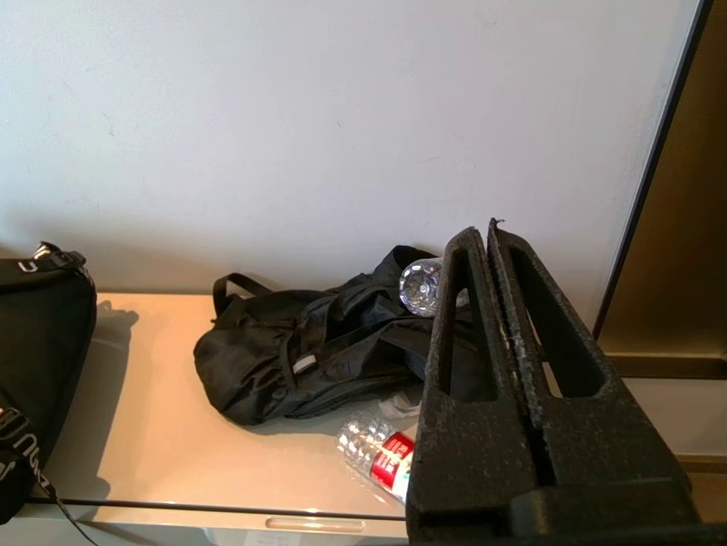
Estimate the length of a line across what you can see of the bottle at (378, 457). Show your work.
Physical size ≈ 7.0 cm
Opposite edges: (364, 477), (397, 431)
Size in pixels = √((397 - 364)² + (477 - 431)²) = 57 px
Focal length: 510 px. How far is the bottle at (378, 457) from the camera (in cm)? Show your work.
Depth = focal length × physical size / size in pixels = 510 × 7.0 / 57 = 62.6 cm
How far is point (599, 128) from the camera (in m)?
0.612
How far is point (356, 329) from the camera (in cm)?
67.8
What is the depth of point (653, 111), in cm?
59.0
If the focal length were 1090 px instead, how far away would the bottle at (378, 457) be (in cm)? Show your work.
Depth = focal length × physical size / size in pixels = 1090 × 7.0 / 57 = 133.9 cm
